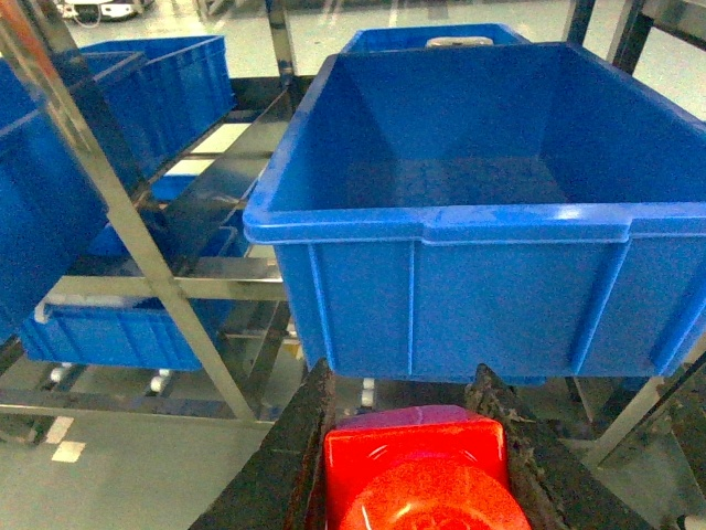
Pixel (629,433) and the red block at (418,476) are 36.2 inches apart.
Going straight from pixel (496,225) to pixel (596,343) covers 6.0 inches.
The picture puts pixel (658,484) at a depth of 37.3 inches.
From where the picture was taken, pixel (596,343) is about 13.4 inches away.
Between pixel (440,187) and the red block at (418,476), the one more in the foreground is the red block at (418,476).
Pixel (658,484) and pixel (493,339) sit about 35.7 inches from each other.
